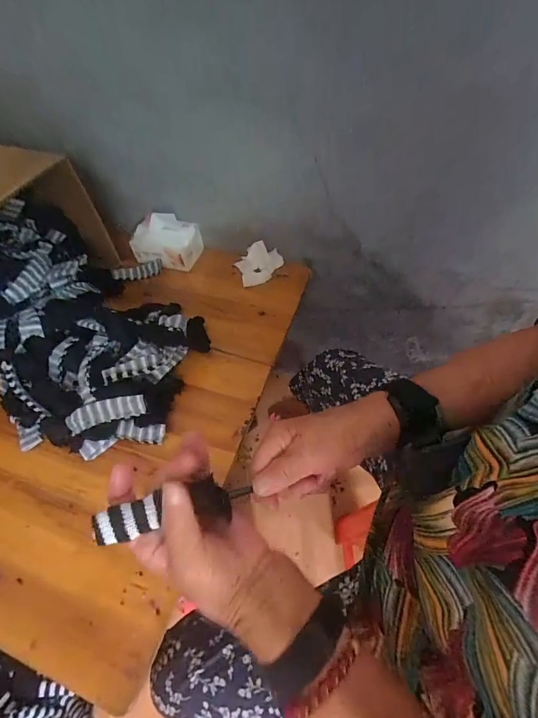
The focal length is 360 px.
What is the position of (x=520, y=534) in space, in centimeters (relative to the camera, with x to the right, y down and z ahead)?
(15.4, 10.7, 22.0)

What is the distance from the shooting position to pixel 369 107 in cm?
39.3

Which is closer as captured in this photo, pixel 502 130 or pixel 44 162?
pixel 502 130

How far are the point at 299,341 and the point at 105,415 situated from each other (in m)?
0.515

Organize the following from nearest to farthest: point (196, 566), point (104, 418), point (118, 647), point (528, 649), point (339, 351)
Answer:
point (528, 649)
point (196, 566)
point (118, 647)
point (104, 418)
point (339, 351)

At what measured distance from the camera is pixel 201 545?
246mm

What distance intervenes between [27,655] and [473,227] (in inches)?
33.28

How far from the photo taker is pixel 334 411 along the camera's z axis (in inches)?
12.70

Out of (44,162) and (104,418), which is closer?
(104,418)

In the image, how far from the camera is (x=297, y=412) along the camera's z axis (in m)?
1.062

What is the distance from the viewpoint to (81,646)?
434 millimetres

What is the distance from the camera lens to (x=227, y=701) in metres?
0.395

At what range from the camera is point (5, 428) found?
2.002 feet

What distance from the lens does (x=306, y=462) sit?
29.7cm

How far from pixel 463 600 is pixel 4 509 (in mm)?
598

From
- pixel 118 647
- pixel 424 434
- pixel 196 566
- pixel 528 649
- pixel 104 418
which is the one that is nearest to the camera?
pixel 528 649

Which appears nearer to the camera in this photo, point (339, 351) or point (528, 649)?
point (528, 649)

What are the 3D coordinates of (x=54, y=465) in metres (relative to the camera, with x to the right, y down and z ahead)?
(-0.339, 0.168, 0.569)

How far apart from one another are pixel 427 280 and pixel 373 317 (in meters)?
0.164

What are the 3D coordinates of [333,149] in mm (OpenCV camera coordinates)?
(91, -298, 512)

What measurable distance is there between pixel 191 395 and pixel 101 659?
357mm

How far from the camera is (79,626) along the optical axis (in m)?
0.446

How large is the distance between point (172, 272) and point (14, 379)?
0.366 metres
